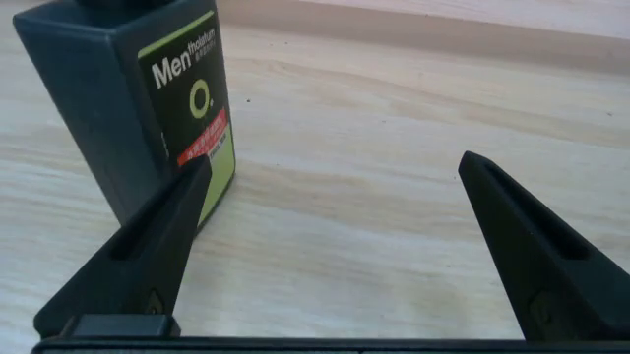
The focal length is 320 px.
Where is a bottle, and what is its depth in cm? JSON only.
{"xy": [125, 54], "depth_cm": 9.1}
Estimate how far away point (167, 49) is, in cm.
10.7
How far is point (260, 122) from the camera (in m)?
0.24
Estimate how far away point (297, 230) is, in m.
0.17
